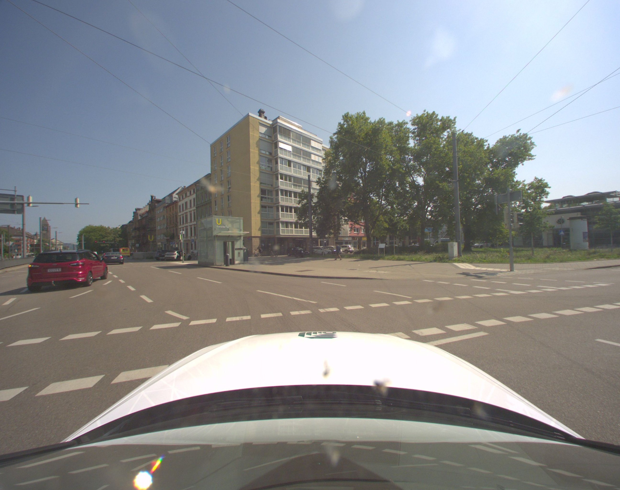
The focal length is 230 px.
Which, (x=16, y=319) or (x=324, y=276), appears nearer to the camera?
(x=16, y=319)

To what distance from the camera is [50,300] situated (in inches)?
280

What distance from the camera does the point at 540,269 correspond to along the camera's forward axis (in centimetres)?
1281

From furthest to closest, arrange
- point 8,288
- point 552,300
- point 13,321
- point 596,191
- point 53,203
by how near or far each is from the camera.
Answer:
1. point 596,191
2. point 53,203
3. point 8,288
4. point 552,300
5. point 13,321

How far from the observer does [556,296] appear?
20.5ft

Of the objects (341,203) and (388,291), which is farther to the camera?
(341,203)

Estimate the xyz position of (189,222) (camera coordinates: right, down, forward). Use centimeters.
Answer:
(-3079, -518, 5724)

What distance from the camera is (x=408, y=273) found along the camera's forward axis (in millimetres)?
12205

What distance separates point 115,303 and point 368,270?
1152cm

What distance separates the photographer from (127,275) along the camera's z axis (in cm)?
1304

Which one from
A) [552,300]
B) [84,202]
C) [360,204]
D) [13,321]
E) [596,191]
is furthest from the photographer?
[596,191]

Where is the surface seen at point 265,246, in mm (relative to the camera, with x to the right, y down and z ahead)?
(-8123, 389, 38584)

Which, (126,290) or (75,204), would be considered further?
(75,204)

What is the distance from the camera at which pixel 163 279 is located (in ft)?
36.5

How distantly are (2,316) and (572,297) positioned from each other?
14.0 metres

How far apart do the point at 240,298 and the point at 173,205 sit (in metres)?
71.8

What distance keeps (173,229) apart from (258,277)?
221 ft

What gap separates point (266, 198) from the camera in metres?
39.0

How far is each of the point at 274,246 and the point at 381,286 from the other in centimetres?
3274

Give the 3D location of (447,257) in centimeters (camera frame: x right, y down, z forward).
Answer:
(1109, 114, 1931)

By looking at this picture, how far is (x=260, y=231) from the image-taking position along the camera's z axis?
37.8m

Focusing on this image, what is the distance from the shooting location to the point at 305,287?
333 inches

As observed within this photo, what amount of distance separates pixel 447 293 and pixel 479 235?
34707mm
